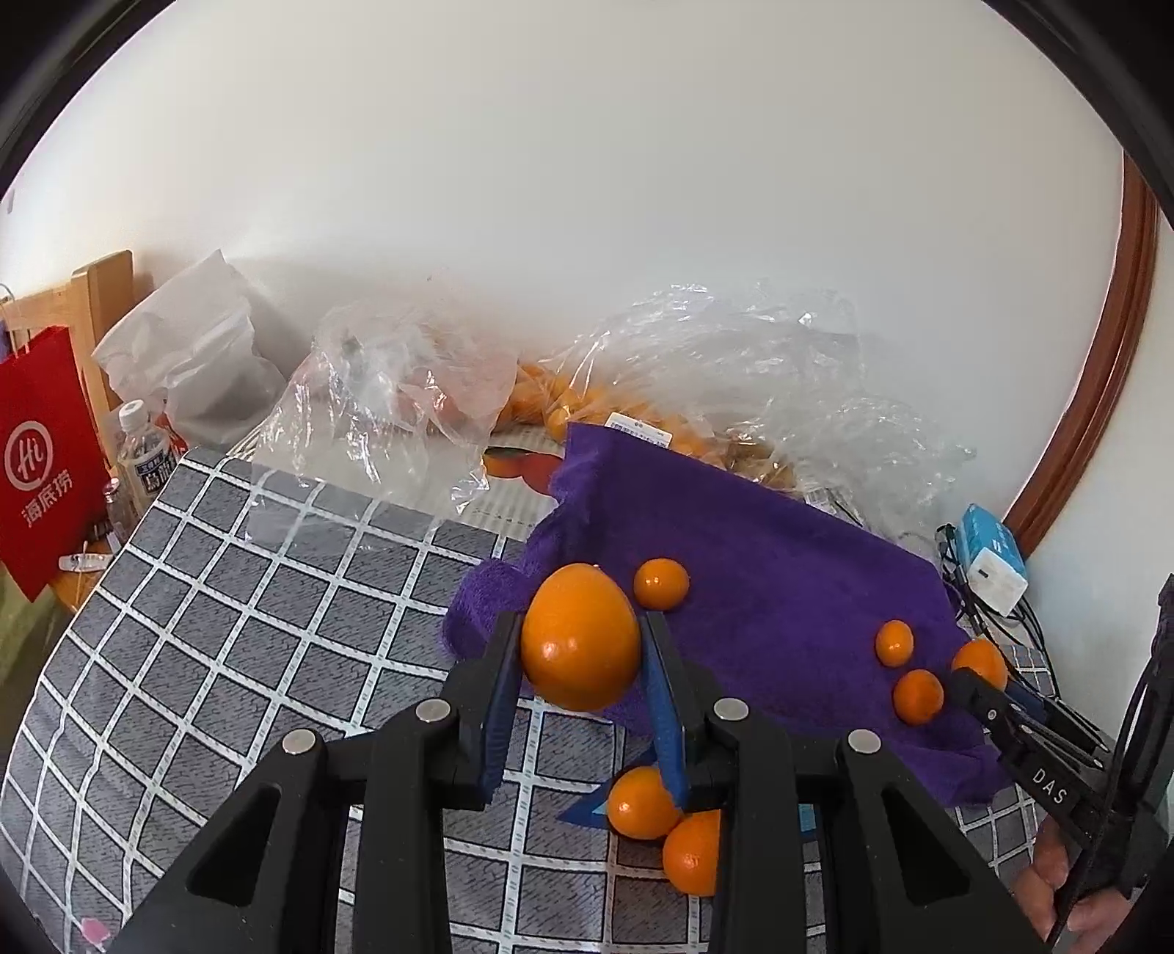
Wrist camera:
What's the range from the camera to the purple towel at [792, 591] in cm? Format: JSON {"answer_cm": 30.5}
the smooth egg-shaped orange fruit at [580, 634] broader than 1.4cm
Format: JSON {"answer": true}
Please tell me the depth of the smooth egg-shaped orange fruit at [580, 634] as seen from the camera. Use cm. Format: JSON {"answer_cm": 10.1}
